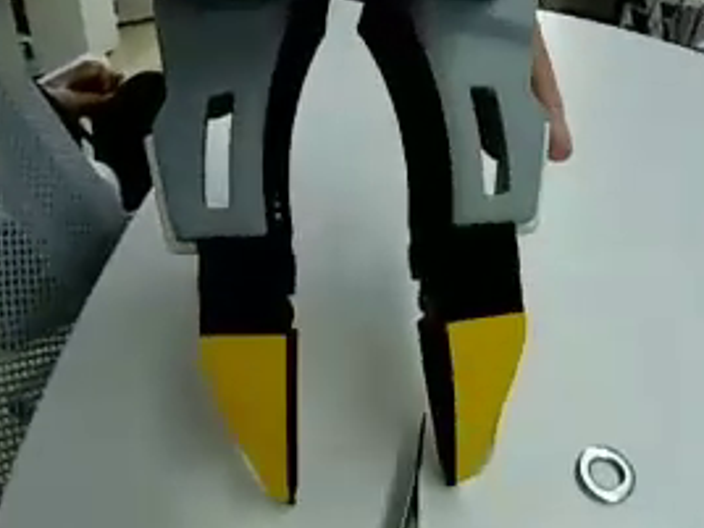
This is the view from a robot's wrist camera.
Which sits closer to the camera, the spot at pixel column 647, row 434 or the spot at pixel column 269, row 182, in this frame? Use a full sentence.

The nearer to the camera, of the spot at pixel column 647, row 434 and the spot at pixel column 269, row 182, is the spot at pixel column 269, row 182.

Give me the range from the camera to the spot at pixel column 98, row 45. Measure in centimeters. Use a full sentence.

As far as I can tell, the spot at pixel column 98, row 45 is 303cm from the camera.

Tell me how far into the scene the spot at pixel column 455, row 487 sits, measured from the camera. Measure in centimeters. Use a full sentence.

The spot at pixel column 455, row 487 is at a depth of 14cm.

